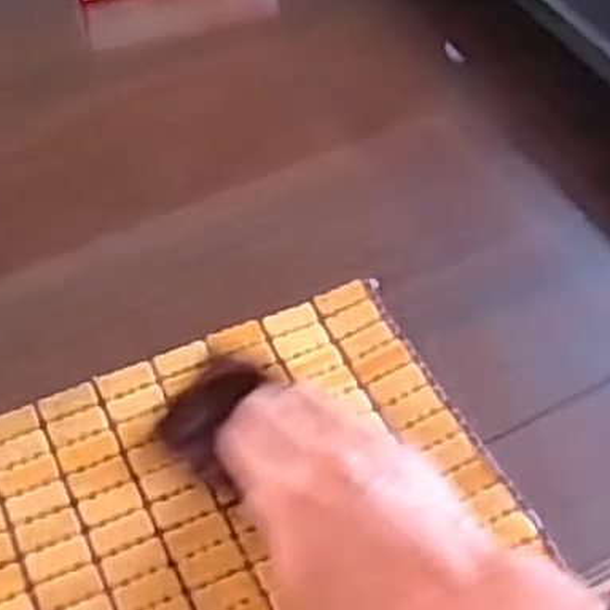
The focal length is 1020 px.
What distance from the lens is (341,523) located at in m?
0.45

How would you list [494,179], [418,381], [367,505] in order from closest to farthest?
[367,505] → [418,381] → [494,179]

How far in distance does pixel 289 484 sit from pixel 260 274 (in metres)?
0.18

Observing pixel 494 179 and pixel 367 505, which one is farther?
pixel 494 179

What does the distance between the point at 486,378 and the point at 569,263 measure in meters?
0.10

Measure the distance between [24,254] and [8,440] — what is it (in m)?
0.17

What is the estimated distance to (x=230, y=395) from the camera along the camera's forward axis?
1.780ft

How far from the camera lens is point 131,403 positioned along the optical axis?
1.836 ft

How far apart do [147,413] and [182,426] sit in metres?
0.03

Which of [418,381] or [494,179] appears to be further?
[494,179]

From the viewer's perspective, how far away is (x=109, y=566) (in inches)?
19.90

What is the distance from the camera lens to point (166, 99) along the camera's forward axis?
0.86 m

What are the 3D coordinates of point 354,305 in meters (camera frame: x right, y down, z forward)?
(0.028, -0.001, 0.602)

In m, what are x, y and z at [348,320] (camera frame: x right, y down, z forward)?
(0.024, 0.009, 0.595)

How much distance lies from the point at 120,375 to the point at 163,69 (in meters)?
0.39

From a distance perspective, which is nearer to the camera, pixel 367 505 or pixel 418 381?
pixel 367 505

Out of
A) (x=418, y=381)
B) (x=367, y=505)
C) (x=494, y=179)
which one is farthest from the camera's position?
(x=494, y=179)

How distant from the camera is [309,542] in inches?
17.81

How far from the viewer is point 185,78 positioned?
87.2 centimetres

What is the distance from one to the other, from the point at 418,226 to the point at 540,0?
0.659 ft

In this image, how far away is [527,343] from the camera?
2.024 ft

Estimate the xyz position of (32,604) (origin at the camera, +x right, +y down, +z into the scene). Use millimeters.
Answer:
(-131, 143, 491)

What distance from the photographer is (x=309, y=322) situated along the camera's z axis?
0.60 meters
